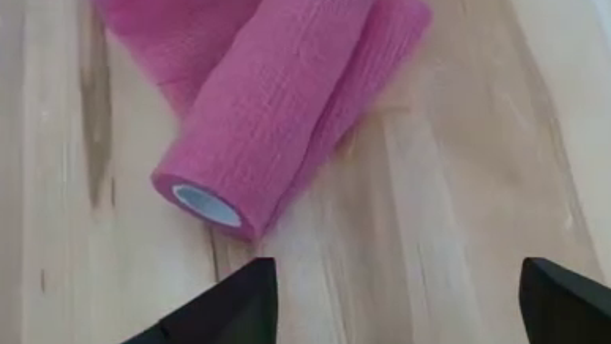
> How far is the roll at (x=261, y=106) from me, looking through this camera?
The distance between the camera and the roll at (x=261, y=106) comes out to 13.5 cm.
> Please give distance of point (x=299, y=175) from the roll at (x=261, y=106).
The Euclidean distance from point (x=299, y=175) to the roll at (x=261, y=106) measures 3.3 cm.
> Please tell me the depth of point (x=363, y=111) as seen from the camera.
Seen from the camera, point (x=363, y=111) lies at a depth of 17.9 cm.
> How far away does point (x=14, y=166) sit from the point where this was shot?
The range from the camera to point (x=14, y=166) is 16.0 cm.
